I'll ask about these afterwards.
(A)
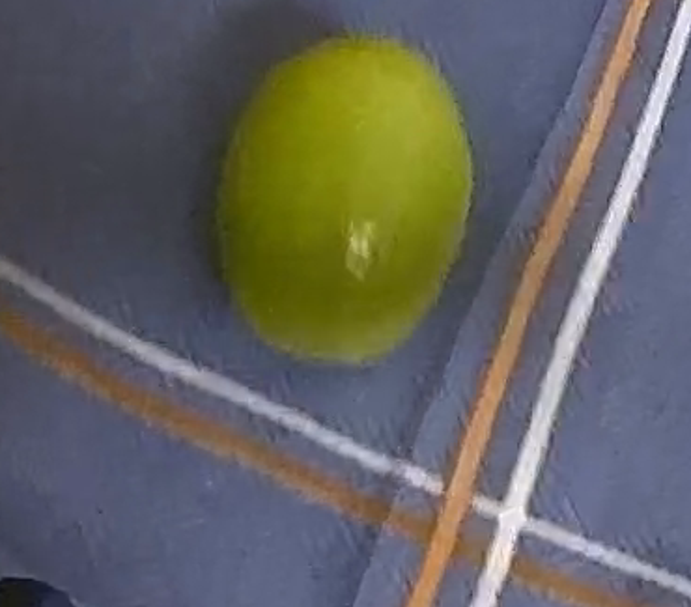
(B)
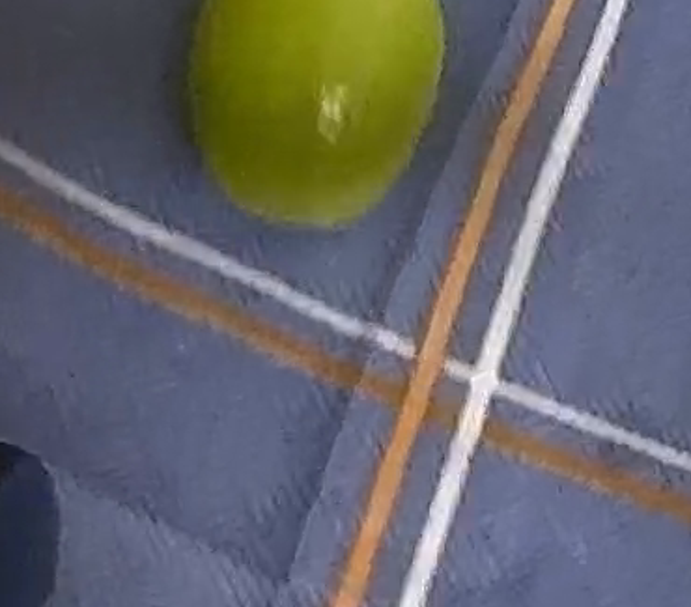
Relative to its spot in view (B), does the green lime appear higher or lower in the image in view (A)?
lower

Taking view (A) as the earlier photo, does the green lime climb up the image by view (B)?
yes

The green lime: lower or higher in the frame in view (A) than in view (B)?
lower

